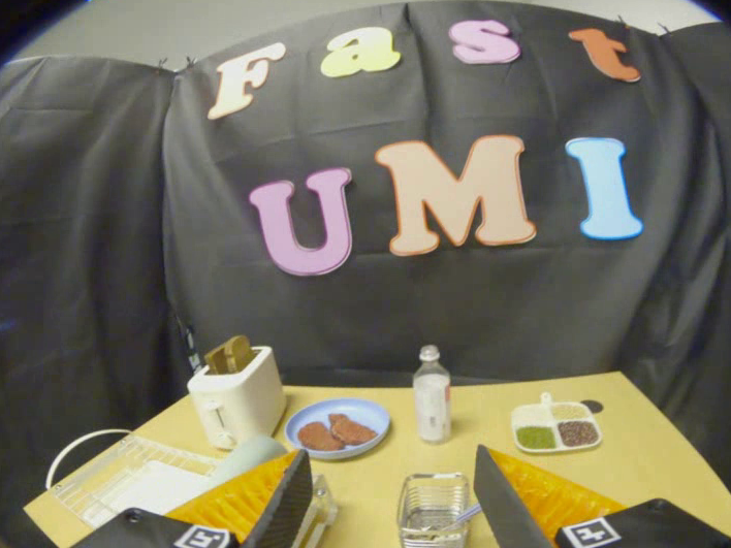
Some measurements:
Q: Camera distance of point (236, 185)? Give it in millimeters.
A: around 932mm
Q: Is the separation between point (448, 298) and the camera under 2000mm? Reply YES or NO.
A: YES
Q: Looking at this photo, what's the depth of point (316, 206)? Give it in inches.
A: around 35.2in
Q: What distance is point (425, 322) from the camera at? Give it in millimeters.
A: around 870mm
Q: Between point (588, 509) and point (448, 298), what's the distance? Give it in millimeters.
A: around 798mm
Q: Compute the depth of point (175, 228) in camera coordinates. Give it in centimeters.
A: around 98.6cm
